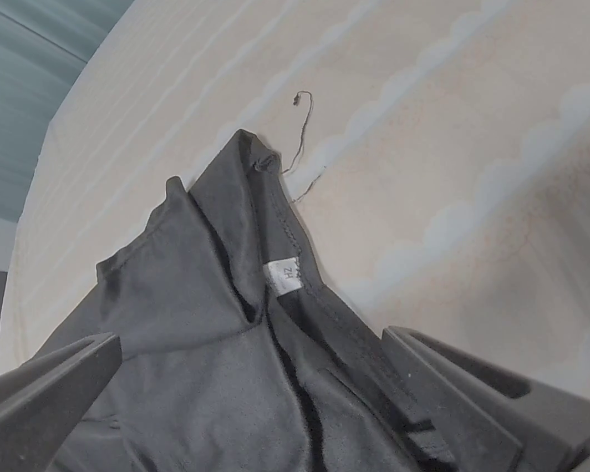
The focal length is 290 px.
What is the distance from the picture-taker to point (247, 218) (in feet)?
0.561

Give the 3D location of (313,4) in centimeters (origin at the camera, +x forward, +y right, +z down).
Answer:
(20.3, 2.4, -19.7)

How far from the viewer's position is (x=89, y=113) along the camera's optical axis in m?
0.550

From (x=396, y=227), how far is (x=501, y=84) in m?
0.091

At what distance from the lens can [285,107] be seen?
0.192m

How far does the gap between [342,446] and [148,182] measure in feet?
0.918

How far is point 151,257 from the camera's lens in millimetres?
224

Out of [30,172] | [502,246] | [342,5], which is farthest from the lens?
[30,172]

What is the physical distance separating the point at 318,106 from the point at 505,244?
0.133 metres

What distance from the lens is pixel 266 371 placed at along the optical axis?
0.139m

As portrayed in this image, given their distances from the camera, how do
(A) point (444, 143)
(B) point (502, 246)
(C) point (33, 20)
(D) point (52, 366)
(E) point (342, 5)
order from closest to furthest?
1. (D) point (52, 366)
2. (B) point (502, 246)
3. (A) point (444, 143)
4. (E) point (342, 5)
5. (C) point (33, 20)

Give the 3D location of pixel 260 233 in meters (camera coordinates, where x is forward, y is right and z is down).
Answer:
(0.172, -0.020, -0.001)

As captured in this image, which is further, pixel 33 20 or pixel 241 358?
pixel 33 20

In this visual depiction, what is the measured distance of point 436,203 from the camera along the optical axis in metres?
0.129

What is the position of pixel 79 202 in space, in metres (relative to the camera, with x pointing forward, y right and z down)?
(0.399, -0.363, -0.047)

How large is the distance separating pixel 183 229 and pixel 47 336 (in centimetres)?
39.5

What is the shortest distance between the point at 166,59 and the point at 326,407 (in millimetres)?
451

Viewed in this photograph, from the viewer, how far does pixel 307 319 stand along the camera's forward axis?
0.467 ft

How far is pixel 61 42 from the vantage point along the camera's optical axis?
0.905m

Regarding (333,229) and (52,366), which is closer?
(52,366)

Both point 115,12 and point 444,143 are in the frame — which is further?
point 115,12

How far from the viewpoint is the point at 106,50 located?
29.52 inches

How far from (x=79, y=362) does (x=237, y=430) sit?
10.5 cm
